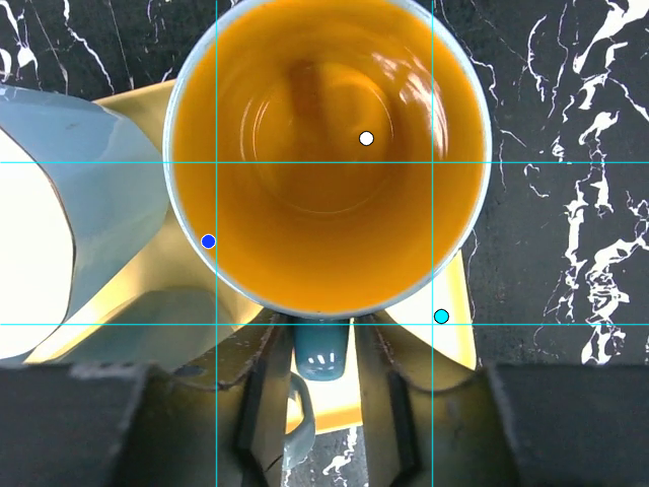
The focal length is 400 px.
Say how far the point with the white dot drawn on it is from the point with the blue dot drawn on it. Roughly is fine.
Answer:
That's roughly 7 cm.
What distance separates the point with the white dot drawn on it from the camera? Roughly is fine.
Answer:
About 15 cm from the camera.
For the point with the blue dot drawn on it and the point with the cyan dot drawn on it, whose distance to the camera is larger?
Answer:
Farther: the point with the cyan dot drawn on it
